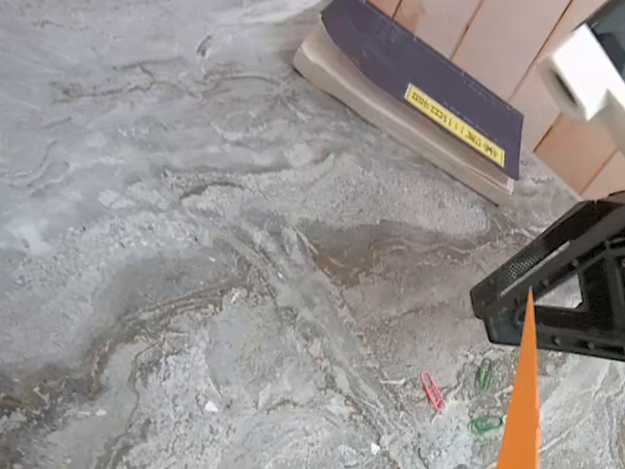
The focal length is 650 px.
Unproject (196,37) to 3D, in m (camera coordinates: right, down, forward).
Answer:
(-0.065, -0.116, 0.503)

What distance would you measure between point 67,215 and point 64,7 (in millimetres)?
145

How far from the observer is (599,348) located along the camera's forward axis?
26.2 centimetres

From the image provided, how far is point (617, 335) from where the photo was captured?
255mm

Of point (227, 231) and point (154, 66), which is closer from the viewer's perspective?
point (227, 231)

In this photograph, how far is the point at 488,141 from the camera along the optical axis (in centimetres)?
52.9

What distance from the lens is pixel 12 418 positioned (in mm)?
314

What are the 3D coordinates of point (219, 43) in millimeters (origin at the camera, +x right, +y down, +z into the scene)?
(-51, -115, 507)

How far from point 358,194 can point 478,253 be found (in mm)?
94

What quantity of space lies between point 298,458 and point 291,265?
0.115 m

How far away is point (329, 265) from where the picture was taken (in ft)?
1.379

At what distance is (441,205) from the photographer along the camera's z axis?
1.615 feet

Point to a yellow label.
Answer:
(462, 131)

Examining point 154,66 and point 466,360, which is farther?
point 154,66

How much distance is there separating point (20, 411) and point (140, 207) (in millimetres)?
122

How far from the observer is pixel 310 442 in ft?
1.127

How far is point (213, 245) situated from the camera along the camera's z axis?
0.402m
